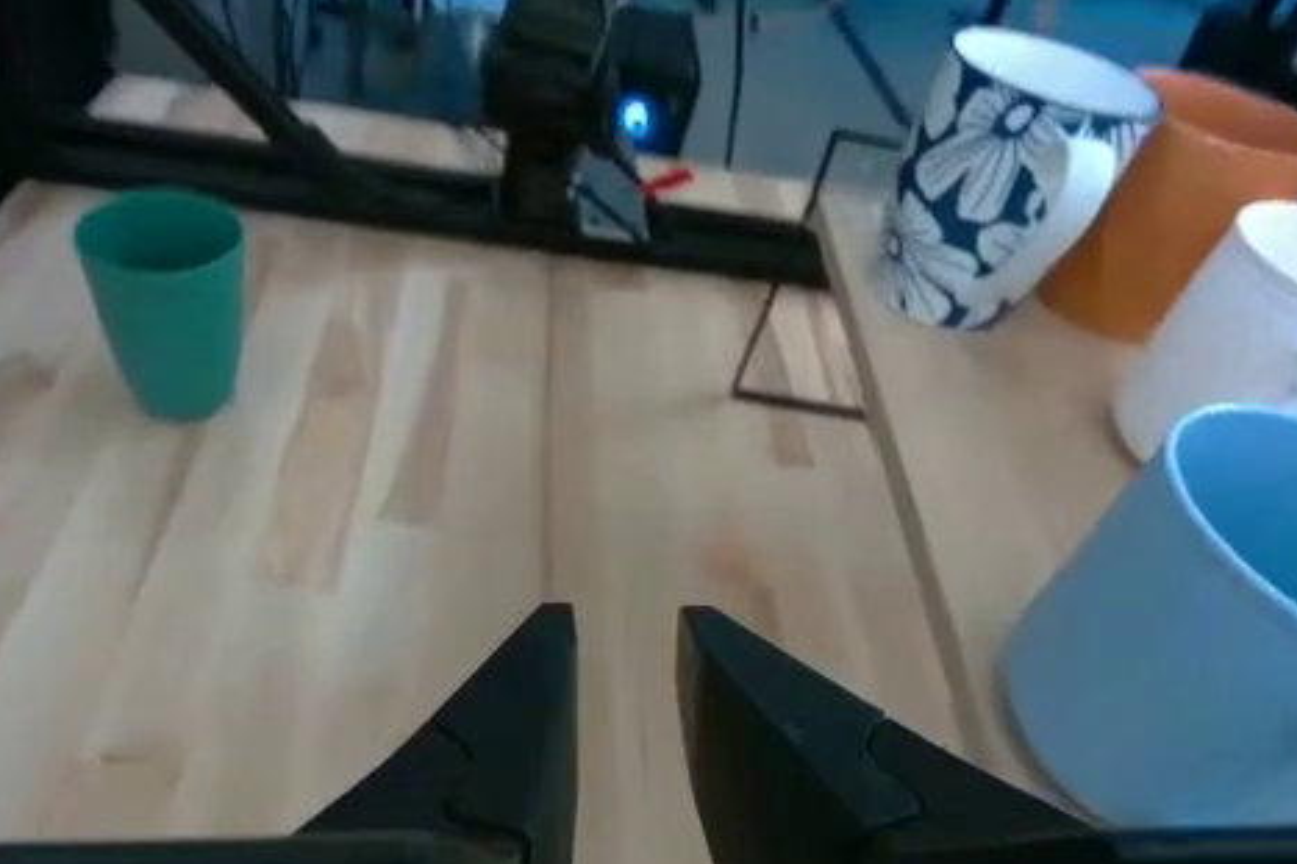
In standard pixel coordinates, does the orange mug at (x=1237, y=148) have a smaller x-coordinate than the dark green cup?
no
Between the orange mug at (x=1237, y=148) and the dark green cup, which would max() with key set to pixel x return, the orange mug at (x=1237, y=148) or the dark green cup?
the orange mug
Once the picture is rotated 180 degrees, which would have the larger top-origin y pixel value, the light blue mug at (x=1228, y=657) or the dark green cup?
the dark green cup
